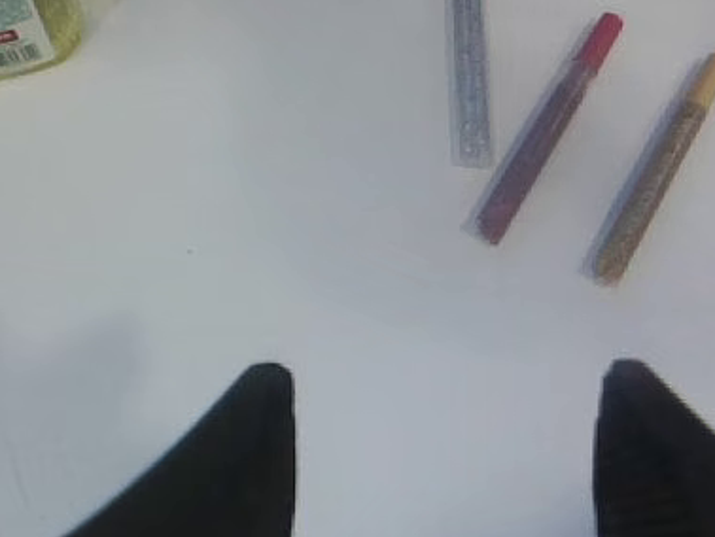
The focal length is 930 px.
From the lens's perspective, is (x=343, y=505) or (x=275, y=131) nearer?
(x=343, y=505)

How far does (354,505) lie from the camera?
37.5 centimetres

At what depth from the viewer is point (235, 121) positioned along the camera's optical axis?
1.359 feet

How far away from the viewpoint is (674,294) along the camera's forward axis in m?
0.405

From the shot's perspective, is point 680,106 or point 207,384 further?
point 680,106

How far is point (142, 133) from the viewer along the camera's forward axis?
411mm

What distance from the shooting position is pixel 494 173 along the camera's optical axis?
0.414 meters

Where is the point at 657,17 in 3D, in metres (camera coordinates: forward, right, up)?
(0.441, 0.147, 0.123)

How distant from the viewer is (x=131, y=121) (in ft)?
1.351

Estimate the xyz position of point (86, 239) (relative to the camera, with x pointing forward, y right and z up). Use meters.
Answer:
(0.397, -0.112, 0.013)

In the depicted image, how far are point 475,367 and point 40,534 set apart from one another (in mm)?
176

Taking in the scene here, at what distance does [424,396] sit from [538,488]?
58 millimetres

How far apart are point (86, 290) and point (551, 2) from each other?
25.0cm

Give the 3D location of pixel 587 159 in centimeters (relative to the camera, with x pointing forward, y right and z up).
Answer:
(41.9, 10.5, 5.0)

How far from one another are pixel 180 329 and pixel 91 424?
0.157 feet

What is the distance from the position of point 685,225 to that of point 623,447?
0.332m

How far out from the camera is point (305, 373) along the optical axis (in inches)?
15.26

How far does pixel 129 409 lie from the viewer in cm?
38.0

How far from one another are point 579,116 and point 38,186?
0.787 ft

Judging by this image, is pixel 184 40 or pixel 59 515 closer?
pixel 59 515

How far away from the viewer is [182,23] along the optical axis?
1.397 feet
